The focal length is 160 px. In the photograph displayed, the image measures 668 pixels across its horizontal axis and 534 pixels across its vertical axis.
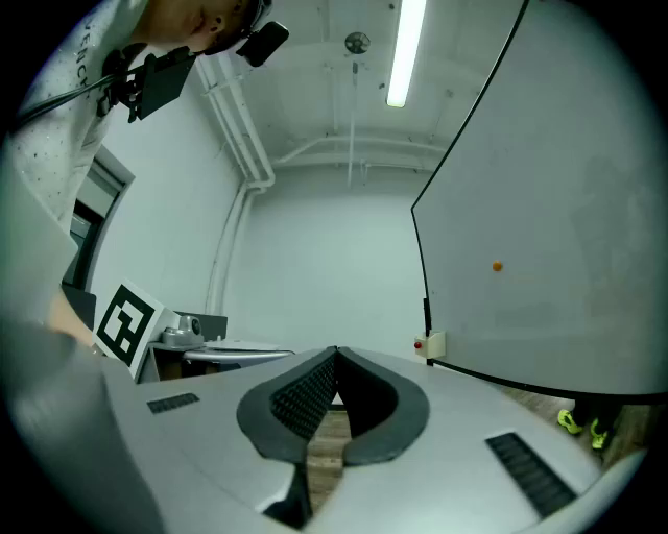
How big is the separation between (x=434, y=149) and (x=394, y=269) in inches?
85.19

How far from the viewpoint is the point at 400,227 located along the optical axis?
2.214 metres

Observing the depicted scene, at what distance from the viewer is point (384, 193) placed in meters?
2.418

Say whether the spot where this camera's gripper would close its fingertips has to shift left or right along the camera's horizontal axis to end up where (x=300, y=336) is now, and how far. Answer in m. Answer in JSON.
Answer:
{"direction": "left", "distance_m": 0.423}

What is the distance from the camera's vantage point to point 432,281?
77.4cm

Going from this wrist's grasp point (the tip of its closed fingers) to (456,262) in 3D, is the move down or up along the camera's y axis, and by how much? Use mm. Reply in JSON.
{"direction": "up", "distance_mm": 65}

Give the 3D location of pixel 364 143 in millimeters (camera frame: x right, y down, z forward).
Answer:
(494, -1979, 2166)

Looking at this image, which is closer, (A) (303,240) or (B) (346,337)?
(B) (346,337)

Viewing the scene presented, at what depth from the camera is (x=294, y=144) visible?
212.2 centimetres

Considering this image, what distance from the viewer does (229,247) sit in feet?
6.672

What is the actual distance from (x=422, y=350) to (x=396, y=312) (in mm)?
1310

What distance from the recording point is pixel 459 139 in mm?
485

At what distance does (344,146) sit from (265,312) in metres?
2.814

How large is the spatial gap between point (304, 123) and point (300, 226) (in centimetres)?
162.7

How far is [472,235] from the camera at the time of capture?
50.6cm

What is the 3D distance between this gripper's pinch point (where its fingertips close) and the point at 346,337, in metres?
1.926

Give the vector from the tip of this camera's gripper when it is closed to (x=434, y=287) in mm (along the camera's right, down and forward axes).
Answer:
(539, 65, 644)

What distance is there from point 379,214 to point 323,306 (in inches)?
62.22

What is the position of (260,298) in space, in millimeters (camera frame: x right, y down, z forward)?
(-1005, 460, 2007)

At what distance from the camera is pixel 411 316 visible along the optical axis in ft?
6.079

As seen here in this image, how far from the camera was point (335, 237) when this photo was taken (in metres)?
2.217

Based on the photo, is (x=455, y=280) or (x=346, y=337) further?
(x=346, y=337)

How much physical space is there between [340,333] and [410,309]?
94.5 centimetres

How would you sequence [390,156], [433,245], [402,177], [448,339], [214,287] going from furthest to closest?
[402,177] > [390,156] > [214,287] > [433,245] > [448,339]

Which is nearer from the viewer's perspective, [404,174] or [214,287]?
[214,287]

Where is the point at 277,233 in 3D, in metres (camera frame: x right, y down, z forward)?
(-0.864, -0.484, 2.280)

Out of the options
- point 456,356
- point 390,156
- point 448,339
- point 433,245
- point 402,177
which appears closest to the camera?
point 456,356
